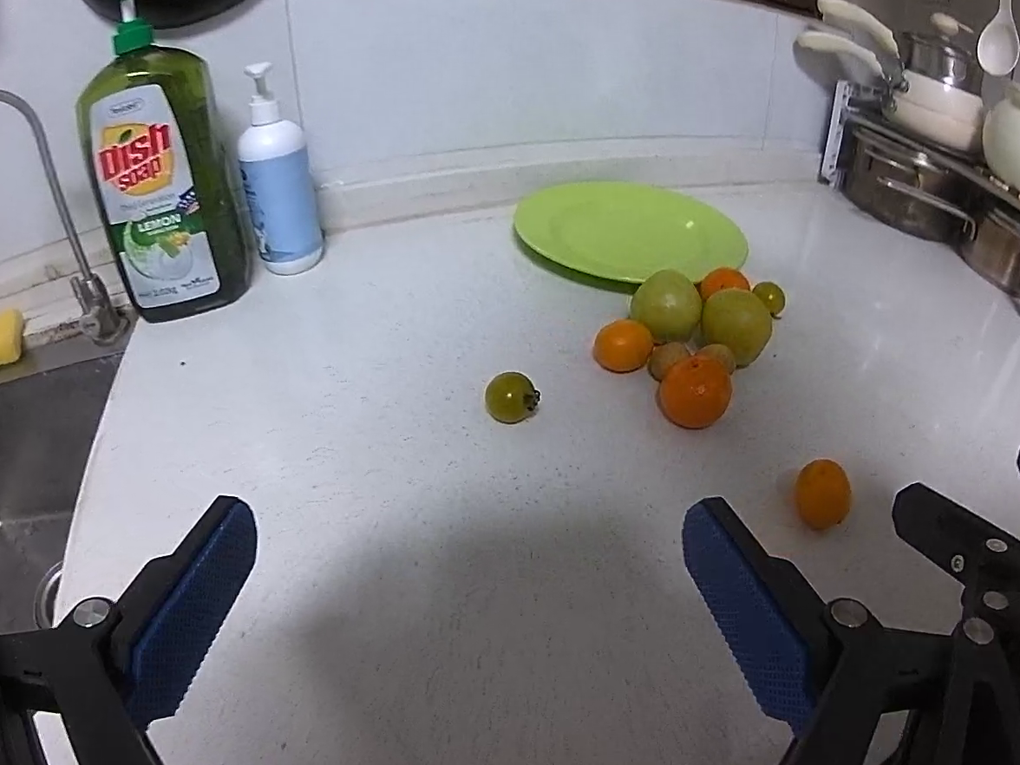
From the camera's view, does putting your hand on the left side of the green dish-soap bottle located at 160,163 and pushing move the green dish-soap bottle located at 160,163 toward the small orange fruit located at 622,347?
1) no
2) yes
2) yes
A tray lid slides in from the camera's right side. Which is hidden first: the green dish-soap bottle located at 160,163 or the small orange fruit located at 622,347?
1) the green dish-soap bottle
2) the small orange fruit
2) the small orange fruit
